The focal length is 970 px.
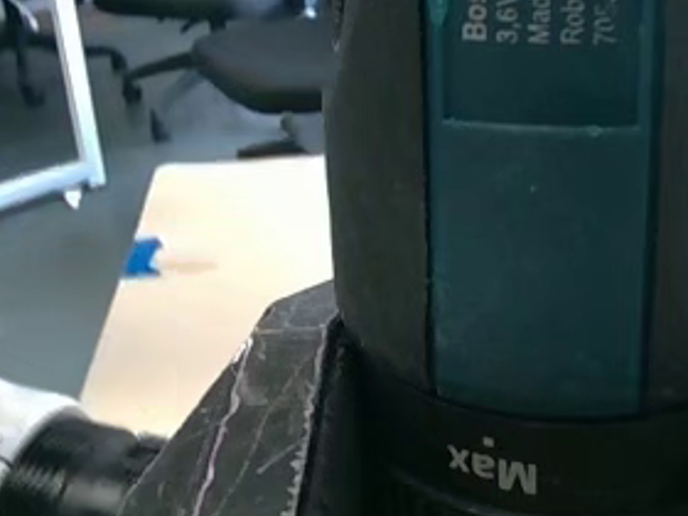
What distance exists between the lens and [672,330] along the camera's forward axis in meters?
0.065

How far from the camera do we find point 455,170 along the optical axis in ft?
0.213

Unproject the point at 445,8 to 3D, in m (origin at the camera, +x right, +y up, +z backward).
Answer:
(0.007, 0.016, -0.061)

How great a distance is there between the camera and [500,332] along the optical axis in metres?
0.068

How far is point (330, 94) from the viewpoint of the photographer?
72 millimetres

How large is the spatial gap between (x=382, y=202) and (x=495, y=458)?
0.021 m

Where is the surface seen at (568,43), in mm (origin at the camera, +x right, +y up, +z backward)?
(14, 14, -59)

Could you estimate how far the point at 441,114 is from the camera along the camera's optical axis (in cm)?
6.4

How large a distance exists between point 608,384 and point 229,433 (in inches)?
1.04

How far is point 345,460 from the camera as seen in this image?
0.075 meters

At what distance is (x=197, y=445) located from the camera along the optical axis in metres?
0.068

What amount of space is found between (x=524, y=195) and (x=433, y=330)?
1.3 cm

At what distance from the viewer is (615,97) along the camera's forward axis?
60mm

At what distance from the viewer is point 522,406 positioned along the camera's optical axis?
69 mm

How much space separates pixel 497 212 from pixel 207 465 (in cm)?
2.6

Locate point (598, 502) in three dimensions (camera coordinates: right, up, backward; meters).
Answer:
(0.019, -0.018, -0.071)

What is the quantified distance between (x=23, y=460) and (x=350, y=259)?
226 millimetres
